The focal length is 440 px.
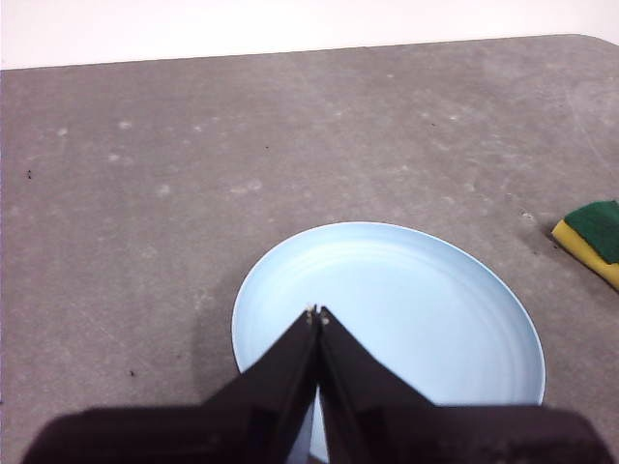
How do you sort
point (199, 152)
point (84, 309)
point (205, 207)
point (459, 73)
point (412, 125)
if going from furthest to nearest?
point (459, 73)
point (412, 125)
point (199, 152)
point (205, 207)
point (84, 309)

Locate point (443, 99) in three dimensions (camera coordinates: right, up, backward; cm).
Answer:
(18.4, 19.5, -64.2)

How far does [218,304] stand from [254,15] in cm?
52.6

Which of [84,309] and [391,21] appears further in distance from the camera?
[391,21]

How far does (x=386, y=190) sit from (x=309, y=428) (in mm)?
360

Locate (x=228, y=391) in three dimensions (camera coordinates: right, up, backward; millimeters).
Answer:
(-17, -30, -84)

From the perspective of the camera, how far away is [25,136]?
0.471 meters

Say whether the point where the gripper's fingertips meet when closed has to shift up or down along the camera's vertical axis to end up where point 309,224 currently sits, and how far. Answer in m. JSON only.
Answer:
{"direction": "up", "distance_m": 0.035}

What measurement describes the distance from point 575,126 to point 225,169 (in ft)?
1.588

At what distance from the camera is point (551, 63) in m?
0.812

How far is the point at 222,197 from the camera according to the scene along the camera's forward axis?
420 millimetres

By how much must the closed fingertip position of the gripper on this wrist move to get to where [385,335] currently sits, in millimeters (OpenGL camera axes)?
(48, -45, -173)

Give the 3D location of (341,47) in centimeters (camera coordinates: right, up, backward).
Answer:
(4.3, 32.4, -77.0)

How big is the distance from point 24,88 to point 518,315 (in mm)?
618

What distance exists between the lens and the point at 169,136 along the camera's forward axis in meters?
0.497

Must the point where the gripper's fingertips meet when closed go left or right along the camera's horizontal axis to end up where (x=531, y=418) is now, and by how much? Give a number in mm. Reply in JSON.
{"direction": "right", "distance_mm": 27}

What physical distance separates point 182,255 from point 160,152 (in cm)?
16.6

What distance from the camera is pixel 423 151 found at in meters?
0.521

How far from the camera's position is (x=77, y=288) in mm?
320

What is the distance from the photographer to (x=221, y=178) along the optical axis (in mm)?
444

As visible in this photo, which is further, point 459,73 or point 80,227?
point 459,73

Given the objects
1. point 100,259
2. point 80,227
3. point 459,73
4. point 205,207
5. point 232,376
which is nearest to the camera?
point 232,376

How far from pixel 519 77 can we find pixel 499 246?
1.532 feet

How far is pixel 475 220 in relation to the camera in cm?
42.6

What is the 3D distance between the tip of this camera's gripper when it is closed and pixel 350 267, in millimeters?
222

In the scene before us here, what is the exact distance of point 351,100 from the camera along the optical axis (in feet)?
2.019

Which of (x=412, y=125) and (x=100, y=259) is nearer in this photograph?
(x=100, y=259)
